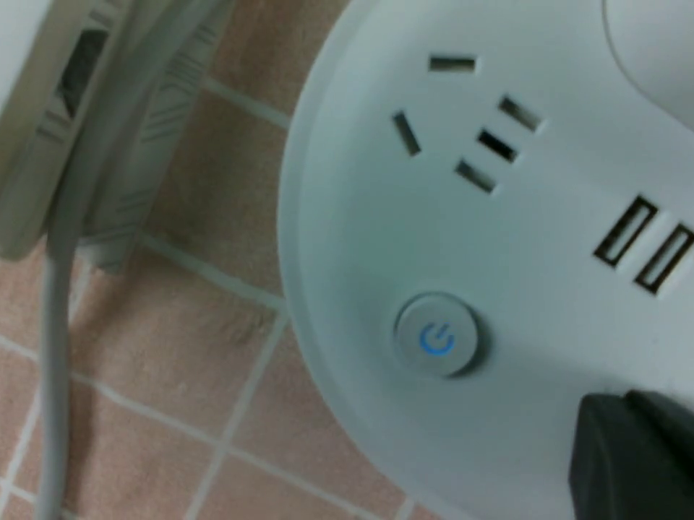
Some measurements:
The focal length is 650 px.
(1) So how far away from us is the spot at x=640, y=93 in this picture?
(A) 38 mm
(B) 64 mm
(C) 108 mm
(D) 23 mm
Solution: (C)
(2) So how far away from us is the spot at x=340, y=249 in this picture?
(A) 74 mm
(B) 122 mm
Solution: (B)
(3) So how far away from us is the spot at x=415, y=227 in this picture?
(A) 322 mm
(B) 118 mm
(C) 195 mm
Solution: (B)
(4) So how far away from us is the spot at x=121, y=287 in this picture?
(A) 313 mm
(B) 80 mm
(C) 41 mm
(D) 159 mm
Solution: (D)
